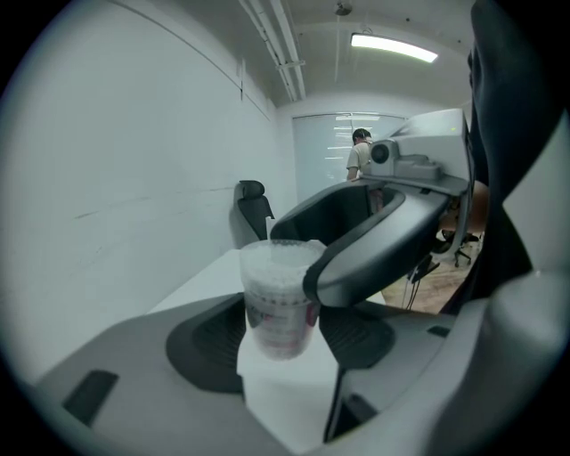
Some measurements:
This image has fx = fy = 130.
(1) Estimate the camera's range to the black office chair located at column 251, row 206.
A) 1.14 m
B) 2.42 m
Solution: A) 1.14 m
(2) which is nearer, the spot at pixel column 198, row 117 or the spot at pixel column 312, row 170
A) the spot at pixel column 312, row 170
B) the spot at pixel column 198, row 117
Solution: B) the spot at pixel column 198, row 117
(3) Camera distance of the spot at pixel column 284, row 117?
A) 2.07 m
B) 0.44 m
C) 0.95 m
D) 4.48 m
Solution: A) 2.07 m
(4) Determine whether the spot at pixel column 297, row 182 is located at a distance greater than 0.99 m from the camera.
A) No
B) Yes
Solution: B) Yes
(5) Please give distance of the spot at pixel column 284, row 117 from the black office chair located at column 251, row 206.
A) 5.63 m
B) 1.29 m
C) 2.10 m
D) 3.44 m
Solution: C) 2.10 m
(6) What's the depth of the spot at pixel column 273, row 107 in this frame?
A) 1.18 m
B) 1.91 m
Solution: B) 1.91 m
